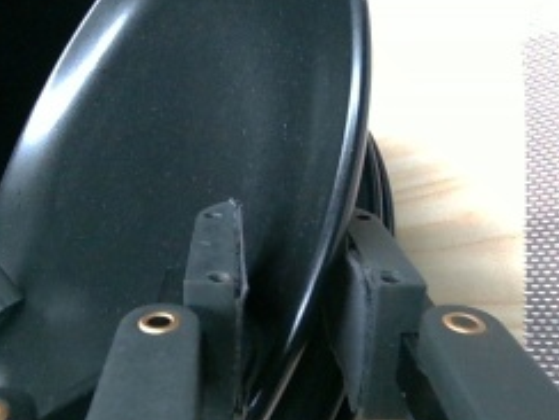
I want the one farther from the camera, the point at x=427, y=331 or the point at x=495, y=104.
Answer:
point at x=495, y=104
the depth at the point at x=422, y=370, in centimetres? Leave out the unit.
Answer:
6.8
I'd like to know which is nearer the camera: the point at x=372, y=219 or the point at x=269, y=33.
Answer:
point at x=372, y=219
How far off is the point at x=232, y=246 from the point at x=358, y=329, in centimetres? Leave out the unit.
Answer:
2.4
